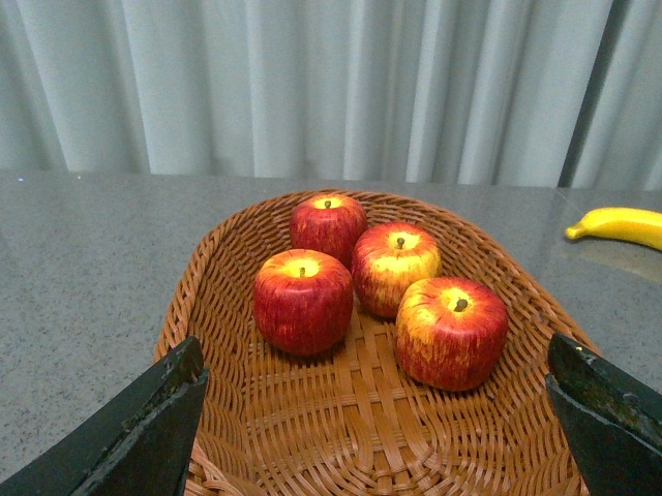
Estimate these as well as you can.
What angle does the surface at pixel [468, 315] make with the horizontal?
7 deg.
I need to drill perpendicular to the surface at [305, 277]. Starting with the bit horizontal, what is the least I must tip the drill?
88 deg.
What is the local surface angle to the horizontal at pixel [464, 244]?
62 deg.
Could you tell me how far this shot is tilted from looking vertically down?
61 deg.
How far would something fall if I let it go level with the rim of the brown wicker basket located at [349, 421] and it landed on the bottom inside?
5.5 cm.
